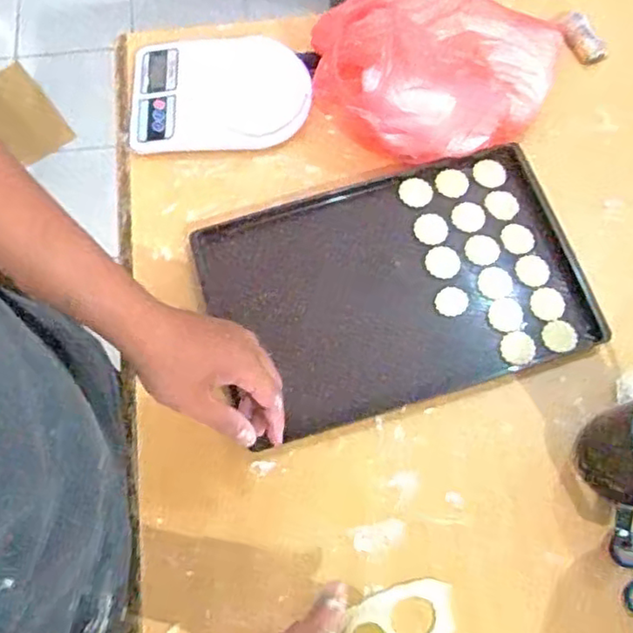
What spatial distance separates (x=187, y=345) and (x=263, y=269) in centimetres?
22.4

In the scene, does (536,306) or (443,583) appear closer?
(443,583)

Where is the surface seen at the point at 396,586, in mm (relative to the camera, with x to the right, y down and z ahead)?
(71, 239, 587)

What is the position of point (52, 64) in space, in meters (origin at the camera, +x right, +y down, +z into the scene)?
(-0.714, -0.684, 1.794)

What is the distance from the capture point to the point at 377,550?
0.599 m

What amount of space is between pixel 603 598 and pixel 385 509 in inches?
8.06

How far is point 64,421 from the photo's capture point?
37.9 cm

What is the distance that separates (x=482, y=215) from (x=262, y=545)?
0.403 metres

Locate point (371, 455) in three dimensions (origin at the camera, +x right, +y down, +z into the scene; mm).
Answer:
(52, 132, 628)

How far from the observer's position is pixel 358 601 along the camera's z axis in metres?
0.578

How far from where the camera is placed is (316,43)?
75.3cm

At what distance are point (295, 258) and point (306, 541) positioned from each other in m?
0.282

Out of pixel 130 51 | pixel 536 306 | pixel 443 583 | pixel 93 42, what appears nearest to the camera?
pixel 443 583

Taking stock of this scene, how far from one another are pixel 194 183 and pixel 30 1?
55.62 inches

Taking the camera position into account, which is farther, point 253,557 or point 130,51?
point 130,51

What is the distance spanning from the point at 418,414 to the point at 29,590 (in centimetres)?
39.4

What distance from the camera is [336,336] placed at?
673 mm

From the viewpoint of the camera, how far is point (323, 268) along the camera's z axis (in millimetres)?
692

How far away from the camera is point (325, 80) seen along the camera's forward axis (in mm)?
696

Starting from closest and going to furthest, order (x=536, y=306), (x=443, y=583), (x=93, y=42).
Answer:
(x=443, y=583) → (x=536, y=306) → (x=93, y=42)

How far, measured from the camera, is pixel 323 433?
63.6 centimetres

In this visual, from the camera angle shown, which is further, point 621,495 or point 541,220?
point 541,220

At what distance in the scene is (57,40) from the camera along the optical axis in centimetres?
179.2
